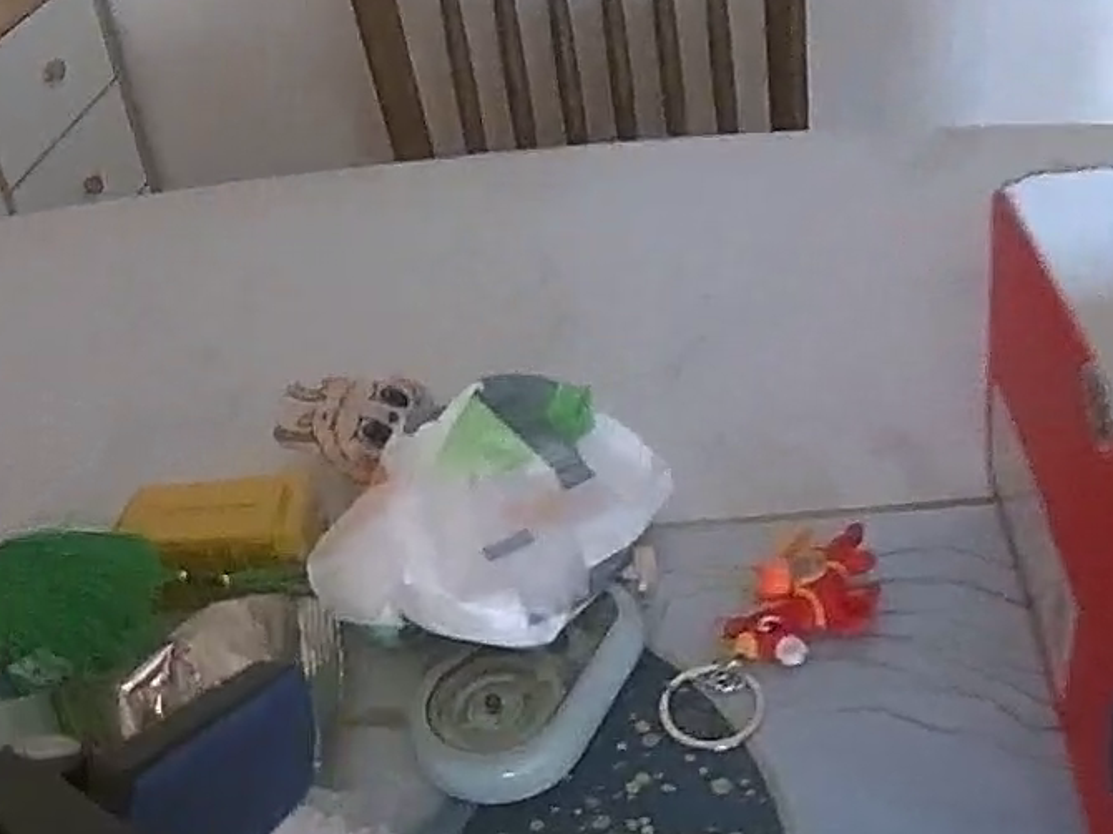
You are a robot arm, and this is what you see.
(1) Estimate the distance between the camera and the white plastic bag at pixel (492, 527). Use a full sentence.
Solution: The distance between the lens and the white plastic bag at pixel (492, 527) is 33 centimetres.
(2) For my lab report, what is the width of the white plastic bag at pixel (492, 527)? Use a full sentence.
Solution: The width across the white plastic bag at pixel (492, 527) works out to 7 centimetres.
